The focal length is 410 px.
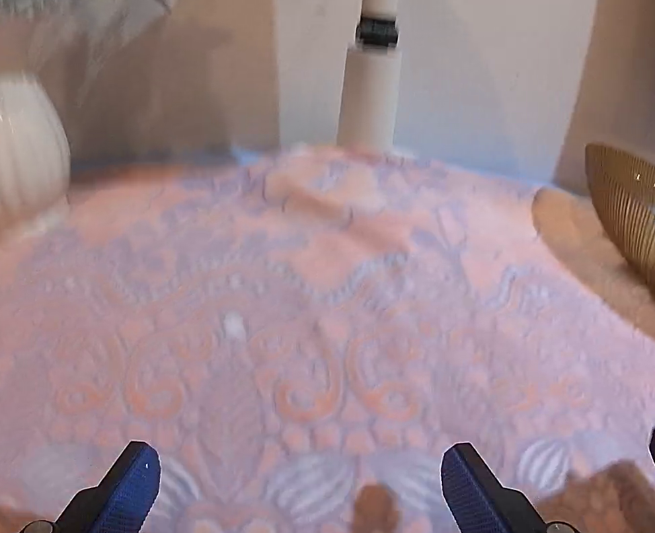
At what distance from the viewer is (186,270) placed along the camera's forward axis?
0.739 ft

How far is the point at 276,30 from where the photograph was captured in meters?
0.350

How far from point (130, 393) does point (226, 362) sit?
0.147ft

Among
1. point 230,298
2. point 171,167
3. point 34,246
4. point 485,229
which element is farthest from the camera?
point 171,167

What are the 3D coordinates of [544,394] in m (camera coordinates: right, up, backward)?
(0.108, -0.058, -0.176)

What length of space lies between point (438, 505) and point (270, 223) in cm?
19.9

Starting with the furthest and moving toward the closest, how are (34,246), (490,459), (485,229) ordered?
(485,229)
(34,246)
(490,459)

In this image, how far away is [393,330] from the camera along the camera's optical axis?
201mm

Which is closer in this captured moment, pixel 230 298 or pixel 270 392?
pixel 270 392

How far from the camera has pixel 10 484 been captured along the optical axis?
10.8cm

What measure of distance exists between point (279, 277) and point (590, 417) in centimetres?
18.3

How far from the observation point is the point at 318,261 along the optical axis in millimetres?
242

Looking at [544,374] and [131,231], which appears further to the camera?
[131,231]

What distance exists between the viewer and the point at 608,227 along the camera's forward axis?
0.275m

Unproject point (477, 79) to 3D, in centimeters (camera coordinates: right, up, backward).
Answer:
(15.7, 20.0, -38.3)

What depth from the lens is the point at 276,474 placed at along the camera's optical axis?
135 mm

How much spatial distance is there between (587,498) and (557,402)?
5.2cm

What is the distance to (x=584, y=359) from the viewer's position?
199 millimetres

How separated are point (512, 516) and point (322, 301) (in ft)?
0.503

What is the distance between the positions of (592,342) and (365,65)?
254mm

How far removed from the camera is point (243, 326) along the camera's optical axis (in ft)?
0.639

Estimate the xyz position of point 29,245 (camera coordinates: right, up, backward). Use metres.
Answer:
(-0.205, 0.024, -0.235)

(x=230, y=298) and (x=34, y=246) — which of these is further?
(x=34, y=246)
